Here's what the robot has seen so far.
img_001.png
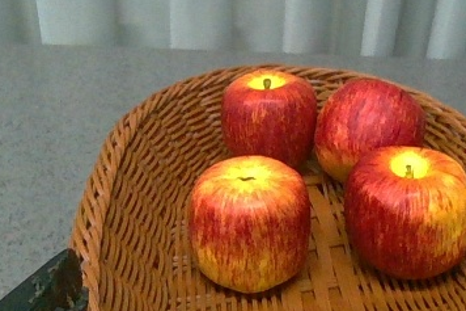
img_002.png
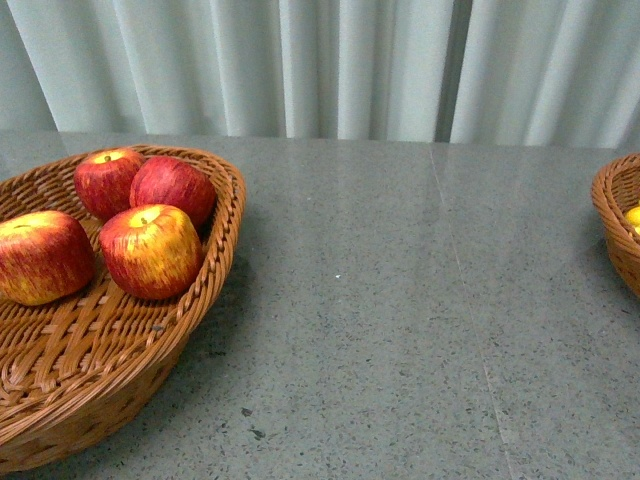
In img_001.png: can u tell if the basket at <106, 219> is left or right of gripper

Left for the basket at <106, 219>.

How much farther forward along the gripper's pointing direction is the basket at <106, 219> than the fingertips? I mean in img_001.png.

Approximately 12.7 centimeters.

